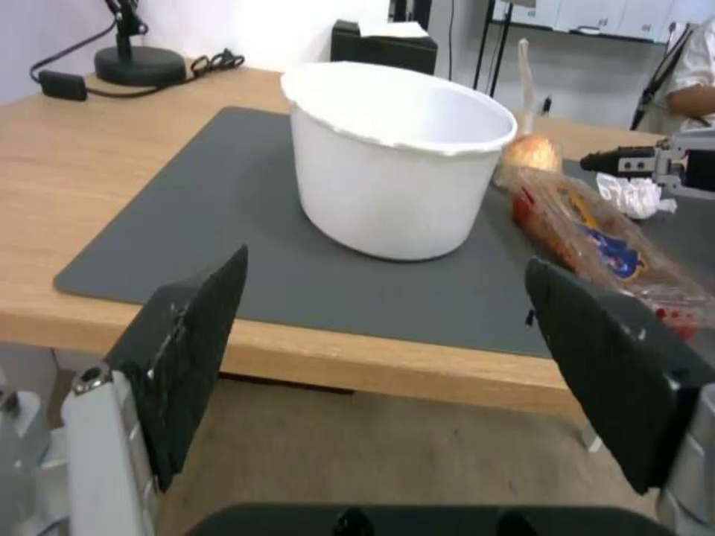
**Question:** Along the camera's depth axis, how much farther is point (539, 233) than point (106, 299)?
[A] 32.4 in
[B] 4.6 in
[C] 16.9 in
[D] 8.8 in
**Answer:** [B]

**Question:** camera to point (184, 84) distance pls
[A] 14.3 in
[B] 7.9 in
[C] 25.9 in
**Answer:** [C]

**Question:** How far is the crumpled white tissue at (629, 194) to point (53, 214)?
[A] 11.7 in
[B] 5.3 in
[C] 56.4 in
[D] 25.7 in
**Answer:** [D]

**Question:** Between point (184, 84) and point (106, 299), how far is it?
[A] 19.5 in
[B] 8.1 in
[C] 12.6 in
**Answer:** [A]

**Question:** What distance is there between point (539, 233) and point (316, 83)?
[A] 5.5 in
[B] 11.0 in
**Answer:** [B]

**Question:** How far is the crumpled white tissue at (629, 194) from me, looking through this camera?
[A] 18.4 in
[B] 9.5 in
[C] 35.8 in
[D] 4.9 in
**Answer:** [A]

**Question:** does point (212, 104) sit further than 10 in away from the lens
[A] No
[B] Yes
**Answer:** [B]

